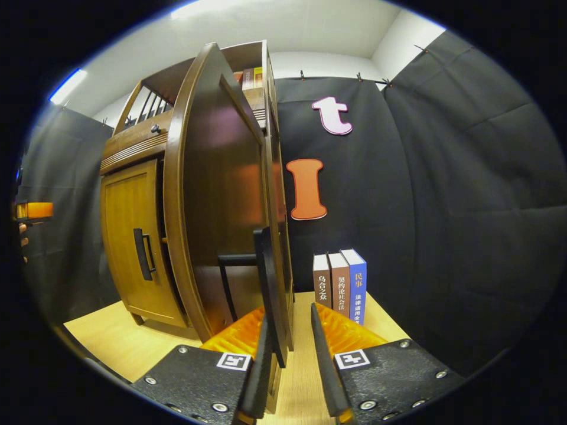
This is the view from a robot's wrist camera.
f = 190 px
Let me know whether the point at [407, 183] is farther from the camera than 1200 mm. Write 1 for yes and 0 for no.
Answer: 0
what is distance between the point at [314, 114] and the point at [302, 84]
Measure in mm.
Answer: 283
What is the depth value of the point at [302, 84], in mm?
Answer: 876
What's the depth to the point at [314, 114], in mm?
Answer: 857
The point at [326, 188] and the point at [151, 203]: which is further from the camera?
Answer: point at [326, 188]
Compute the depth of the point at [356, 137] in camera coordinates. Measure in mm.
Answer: 833
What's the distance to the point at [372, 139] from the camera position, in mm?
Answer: 824
